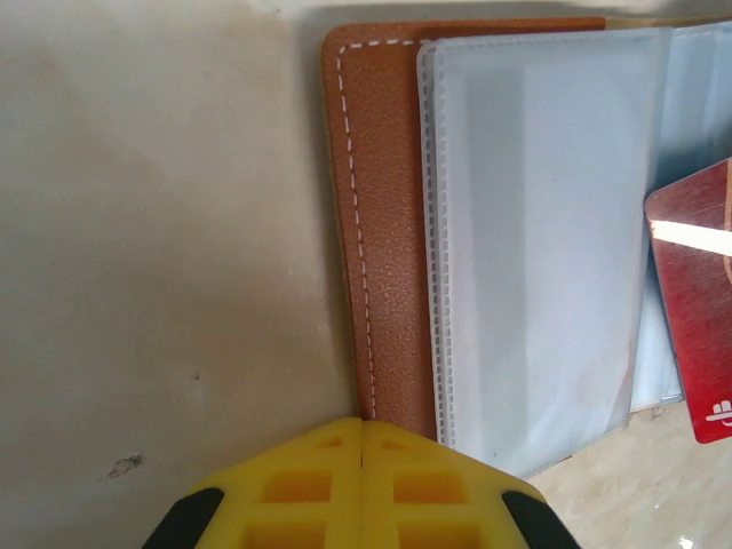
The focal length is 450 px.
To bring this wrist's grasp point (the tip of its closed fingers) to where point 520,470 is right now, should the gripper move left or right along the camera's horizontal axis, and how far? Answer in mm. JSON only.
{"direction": "right", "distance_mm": 39}

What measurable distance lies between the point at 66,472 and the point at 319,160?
0.07 meters

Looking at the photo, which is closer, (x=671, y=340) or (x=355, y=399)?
(x=355, y=399)

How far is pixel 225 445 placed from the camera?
0.08 meters

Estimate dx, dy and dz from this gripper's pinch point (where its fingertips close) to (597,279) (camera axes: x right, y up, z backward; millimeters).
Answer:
(53, 34, -8)

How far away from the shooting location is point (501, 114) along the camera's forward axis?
0.255ft

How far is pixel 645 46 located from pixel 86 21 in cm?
9.8

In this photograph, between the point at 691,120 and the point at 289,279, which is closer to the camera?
the point at 289,279

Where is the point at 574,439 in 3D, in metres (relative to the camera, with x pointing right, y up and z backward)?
(0.056, -0.042, -0.116)

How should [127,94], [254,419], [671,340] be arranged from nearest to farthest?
[127,94] < [254,419] < [671,340]

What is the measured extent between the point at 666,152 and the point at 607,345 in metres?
0.05

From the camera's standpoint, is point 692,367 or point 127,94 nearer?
point 127,94

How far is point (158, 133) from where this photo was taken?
0.07 meters

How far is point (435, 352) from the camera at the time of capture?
0.287 ft

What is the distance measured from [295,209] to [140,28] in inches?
1.32

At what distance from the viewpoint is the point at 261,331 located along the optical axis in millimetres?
80

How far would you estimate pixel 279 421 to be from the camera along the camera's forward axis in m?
0.09

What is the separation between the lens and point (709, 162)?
0.11 m

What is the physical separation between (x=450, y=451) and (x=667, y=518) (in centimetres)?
15.0

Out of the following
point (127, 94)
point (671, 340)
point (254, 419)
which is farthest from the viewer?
point (671, 340)

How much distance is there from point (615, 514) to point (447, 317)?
0.395 feet

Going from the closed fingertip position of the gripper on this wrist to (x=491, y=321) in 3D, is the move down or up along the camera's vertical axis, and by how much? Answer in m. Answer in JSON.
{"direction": "up", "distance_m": 0.026}

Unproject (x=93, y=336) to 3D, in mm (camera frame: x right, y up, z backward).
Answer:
(-41, -9, -69)

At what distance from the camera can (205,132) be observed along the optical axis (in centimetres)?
6.8

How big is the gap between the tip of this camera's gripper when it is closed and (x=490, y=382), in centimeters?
3.0

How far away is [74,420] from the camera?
0.233 feet

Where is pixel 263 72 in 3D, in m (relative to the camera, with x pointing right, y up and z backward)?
(-0.015, 0.032, -0.069)
